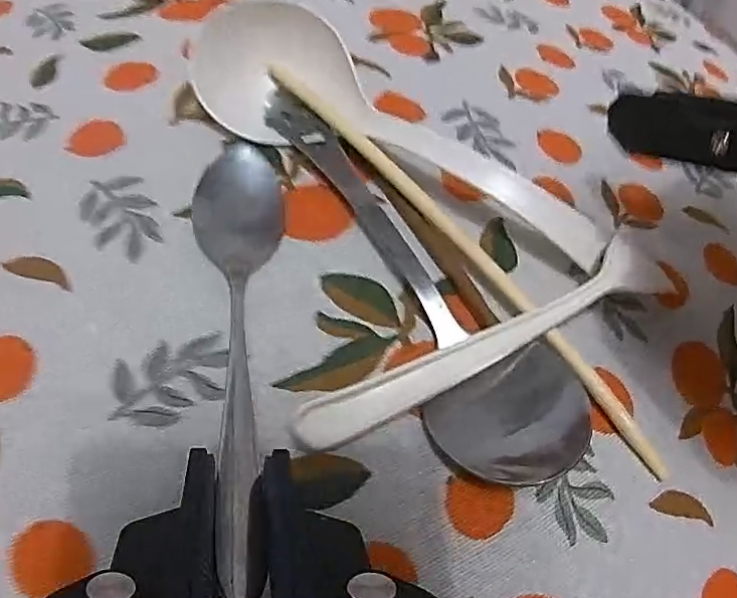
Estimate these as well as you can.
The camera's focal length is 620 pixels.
[request] is the spot at column 428, row 274 more distant from the lens than the orange-print tablecloth at column 59, row 52
[reply] no
[request] please estimate depth for the metal spoon at column 239, row 274
[reply] about 17.7 cm
[request] Range to the spot at column 177, row 503?
[reply] about 13.7 cm
[request] What is the depth value of the spot at column 299, row 458?
[reply] about 15.1 cm
[request] If I'm looking through this camera, how far away is the spot at column 183, row 161?
[reply] about 20.2 cm
[request] How far from the camera would you say the spot at column 399, row 237 is?
[reply] about 19.5 cm
[request] Which one is farther, camera-wise: the spot at column 285, row 289 or the spot at column 38, row 96?
[reply] the spot at column 38, row 96
